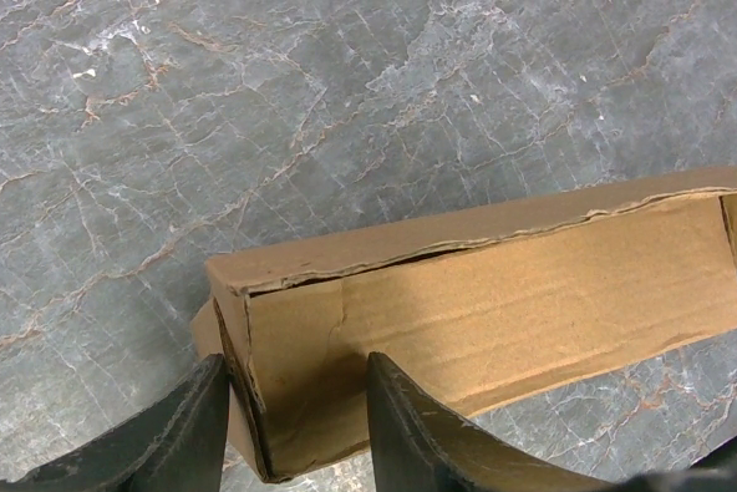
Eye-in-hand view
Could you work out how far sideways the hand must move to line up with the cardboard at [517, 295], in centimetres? right: 6.7 centimetres
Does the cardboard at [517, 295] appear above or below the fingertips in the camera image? above
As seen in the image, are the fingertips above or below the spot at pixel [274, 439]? above
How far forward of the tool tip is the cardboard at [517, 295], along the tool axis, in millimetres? about 24 millimetres
